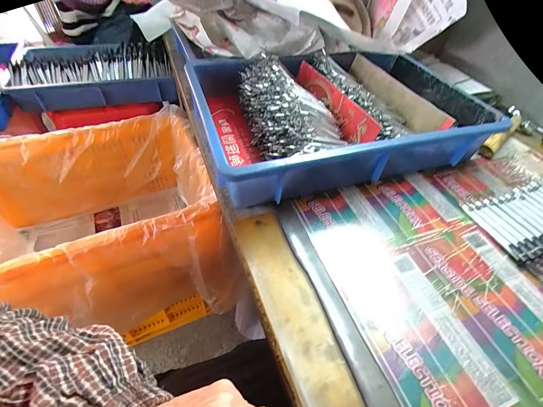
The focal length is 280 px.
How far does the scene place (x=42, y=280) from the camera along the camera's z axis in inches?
18.28

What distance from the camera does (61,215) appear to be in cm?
75.4

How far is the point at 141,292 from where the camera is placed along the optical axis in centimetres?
62.9

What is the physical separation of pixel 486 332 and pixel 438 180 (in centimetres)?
22.0

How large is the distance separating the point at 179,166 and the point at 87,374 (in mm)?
532

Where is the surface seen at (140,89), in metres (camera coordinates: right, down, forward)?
(-0.347, -0.302, 0.754)

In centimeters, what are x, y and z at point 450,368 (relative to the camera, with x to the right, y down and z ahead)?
(16.2, 14.9, 25.6)

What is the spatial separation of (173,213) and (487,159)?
1.773 ft

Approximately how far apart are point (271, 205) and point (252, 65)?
24.5 cm

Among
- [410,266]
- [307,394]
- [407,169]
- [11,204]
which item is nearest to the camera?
[307,394]

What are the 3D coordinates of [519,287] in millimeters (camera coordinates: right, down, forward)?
(277, 93, 317)

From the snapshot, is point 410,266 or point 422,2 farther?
point 422,2

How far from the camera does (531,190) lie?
0.423 metres

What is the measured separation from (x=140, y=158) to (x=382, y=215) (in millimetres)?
629

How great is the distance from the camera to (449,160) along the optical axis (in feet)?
1.436

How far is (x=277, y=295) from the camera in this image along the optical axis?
29.0cm

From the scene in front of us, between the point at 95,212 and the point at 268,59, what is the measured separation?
653 millimetres

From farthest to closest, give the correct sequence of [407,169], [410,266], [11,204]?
[11,204] > [407,169] > [410,266]

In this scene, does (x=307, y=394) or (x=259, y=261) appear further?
(x=259, y=261)

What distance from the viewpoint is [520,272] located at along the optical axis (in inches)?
12.98

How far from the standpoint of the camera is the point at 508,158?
0.478 m

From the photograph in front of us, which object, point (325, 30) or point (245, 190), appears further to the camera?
point (325, 30)

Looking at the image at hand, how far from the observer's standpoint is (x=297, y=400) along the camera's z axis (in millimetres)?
234
